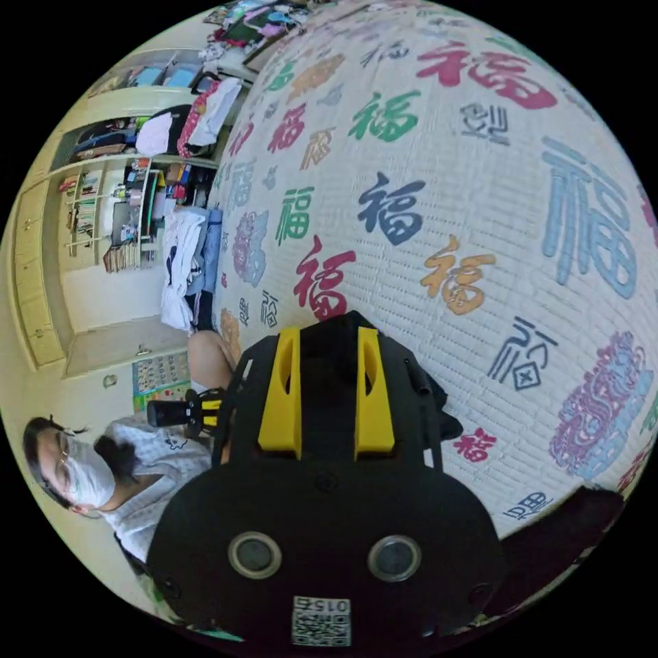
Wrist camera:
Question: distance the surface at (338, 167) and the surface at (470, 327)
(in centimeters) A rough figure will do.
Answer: About 23 centimeters

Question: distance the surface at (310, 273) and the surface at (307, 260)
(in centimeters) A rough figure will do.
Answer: About 2 centimeters

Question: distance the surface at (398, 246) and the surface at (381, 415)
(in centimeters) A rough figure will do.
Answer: About 15 centimeters

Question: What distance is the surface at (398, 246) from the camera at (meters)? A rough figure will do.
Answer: About 0.16 meters

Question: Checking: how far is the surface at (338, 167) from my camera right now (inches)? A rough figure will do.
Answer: About 7 inches

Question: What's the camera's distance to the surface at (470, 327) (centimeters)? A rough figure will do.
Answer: About 13 centimeters

